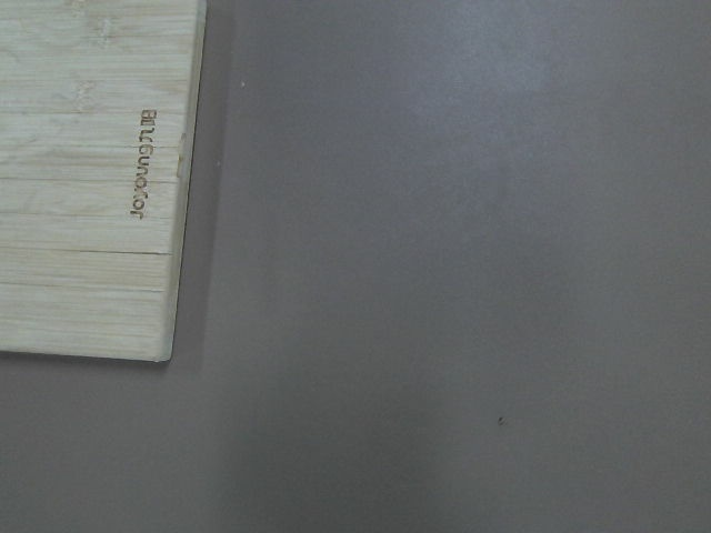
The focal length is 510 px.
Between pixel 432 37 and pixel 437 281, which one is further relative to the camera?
pixel 432 37

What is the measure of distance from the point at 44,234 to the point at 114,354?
91 mm

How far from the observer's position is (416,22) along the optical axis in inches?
13.04

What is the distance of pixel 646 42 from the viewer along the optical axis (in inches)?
12.26

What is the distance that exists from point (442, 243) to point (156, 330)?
0.180 metres

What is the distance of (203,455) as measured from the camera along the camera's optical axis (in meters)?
0.311

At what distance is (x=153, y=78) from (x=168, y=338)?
0.167 meters

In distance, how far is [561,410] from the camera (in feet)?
0.952

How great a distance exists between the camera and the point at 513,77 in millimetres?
319

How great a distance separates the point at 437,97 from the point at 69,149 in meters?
0.238

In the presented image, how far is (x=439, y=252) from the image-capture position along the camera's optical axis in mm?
310

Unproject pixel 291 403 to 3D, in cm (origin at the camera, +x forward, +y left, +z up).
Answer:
(30.9, 3.9, -8.4)

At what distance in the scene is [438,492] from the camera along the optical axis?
0.292 metres

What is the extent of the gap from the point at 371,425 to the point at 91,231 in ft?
0.689

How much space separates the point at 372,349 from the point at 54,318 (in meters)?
0.197

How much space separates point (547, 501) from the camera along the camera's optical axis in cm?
28.5

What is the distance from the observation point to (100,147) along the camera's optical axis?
0.328 meters

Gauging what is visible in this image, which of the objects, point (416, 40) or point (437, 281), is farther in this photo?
point (416, 40)

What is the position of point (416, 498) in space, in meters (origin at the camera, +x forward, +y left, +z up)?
(0.293, -0.034, -0.133)

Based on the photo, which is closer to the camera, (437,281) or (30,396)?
(437,281)

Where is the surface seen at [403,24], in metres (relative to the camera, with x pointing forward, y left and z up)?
(0.332, -0.030, 0.155)
